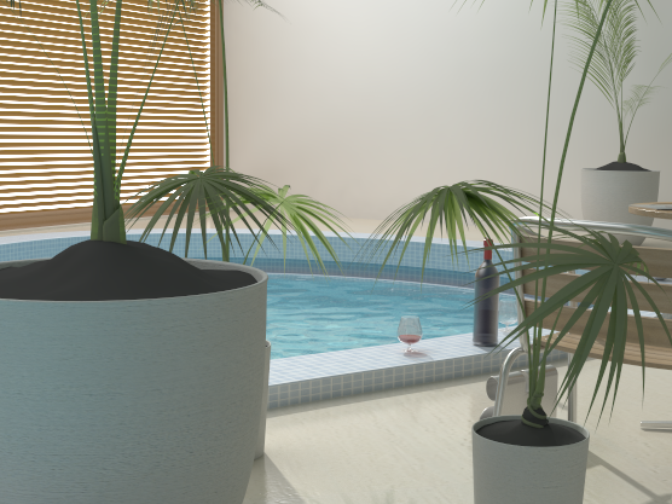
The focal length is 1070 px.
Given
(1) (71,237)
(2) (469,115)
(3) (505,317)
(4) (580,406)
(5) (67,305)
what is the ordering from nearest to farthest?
(5) (67,305), (4) (580,406), (3) (505,317), (1) (71,237), (2) (469,115)

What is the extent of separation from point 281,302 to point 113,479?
18.1 feet

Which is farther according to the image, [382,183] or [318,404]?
[382,183]

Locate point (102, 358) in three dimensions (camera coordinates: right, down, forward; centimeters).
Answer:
(-41, 19, 188)

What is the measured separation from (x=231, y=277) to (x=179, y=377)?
15.7 inches

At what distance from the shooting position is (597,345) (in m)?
2.98

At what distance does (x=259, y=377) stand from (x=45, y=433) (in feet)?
1.44

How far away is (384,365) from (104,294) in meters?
2.10

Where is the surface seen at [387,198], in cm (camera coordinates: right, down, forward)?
(54, -56, 1123)

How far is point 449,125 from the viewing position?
10794 millimetres

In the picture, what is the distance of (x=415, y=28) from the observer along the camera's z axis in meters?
10.9

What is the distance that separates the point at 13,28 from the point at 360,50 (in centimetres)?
345

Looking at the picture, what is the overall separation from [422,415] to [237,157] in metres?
8.85

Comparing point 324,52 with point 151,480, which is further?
point 324,52

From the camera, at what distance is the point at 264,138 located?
39.2 ft

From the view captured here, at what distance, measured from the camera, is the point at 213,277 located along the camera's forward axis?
2255 mm

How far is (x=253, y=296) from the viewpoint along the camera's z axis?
2084mm

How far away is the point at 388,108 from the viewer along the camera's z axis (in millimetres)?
11129

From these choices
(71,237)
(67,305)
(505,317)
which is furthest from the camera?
(71,237)

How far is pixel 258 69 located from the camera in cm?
1191

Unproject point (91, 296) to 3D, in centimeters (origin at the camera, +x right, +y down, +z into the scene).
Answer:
(-44, 8, 197)

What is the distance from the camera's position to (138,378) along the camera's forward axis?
1907mm

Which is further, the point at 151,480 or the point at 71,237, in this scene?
the point at 71,237
